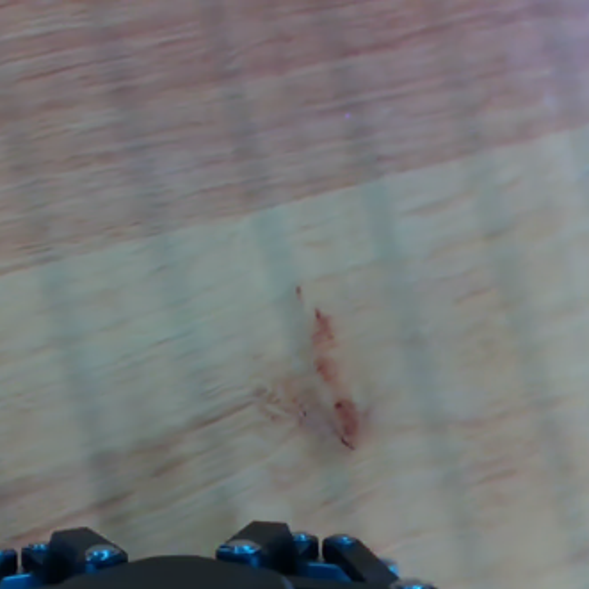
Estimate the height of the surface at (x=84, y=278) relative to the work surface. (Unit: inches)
0.0 inches.
